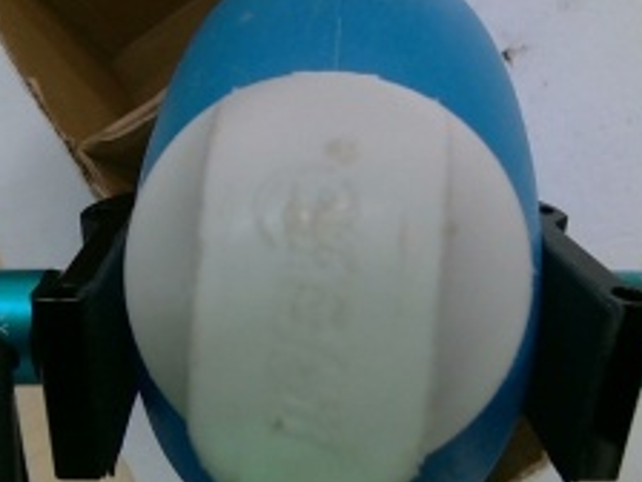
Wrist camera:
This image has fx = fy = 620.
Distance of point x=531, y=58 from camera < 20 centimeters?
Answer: No
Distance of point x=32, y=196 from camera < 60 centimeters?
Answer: Yes
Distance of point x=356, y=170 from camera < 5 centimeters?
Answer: No
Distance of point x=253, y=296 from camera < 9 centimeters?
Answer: Yes
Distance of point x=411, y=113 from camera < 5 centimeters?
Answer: No
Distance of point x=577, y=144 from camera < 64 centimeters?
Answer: Yes
